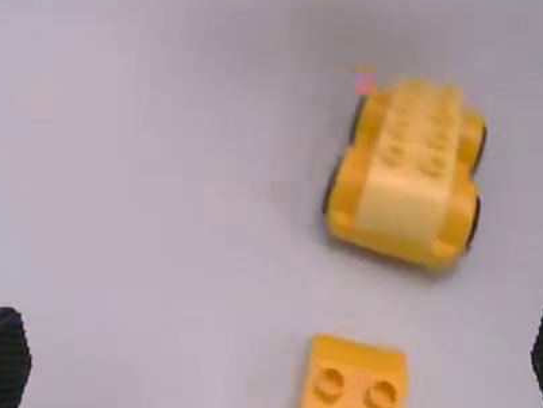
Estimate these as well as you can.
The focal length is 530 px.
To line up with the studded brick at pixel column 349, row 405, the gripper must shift right.
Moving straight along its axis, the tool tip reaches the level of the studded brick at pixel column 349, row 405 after 0.042 metres.
